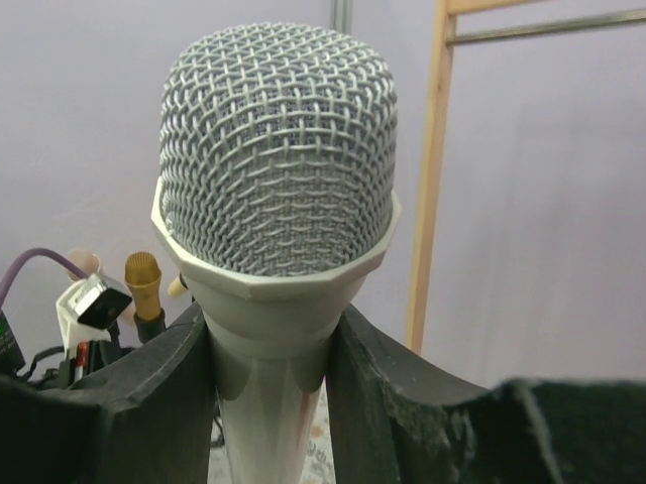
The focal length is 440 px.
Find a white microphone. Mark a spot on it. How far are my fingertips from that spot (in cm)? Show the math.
Where the fingertips would meet: pixel (271, 300), depth ~ 14.9 cm
White microphone: pixel (277, 211), depth ~ 7.6 cm
Ahead = object depth - fingertip depth = 7.6 - 14.9 = -7.3 cm
Right of the fingertips ~ 0.1 cm
Down from the fingertips ~ -2.5 cm
Total distance = sqrt(ahead**2 + right**2 + down**2) = sqrt((-7.3)**2 + 0.1**2 + (-2.5)**2) = 7.7 cm
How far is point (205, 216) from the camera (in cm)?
8.0
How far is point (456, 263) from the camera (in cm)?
71.3
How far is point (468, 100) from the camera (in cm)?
65.1
